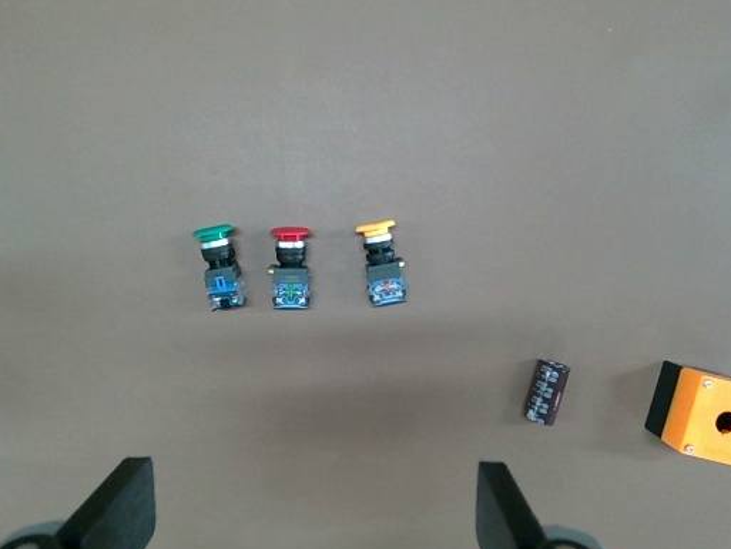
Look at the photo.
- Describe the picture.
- A gripper's two dark fingers reach in over a plain grey-brown surface holding three push buttons with green, red and yellow caps, a dark cylinder with pale printing, and part of an orange-yellow and black box.
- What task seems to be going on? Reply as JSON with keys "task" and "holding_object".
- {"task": "picking up or sorting electrical parts", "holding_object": false}
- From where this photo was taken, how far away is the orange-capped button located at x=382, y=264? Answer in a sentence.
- Along the camera's viewing axis, the orange-capped button located at x=382, y=264 is 537 millimetres out.
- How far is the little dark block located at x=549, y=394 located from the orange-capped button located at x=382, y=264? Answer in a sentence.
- From the little dark block located at x=549, y=394 to the orange-capped button located at x=382, y=264 it is 213 millimetres.
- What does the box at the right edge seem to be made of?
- It seems to be made of plastic, with metal screws.
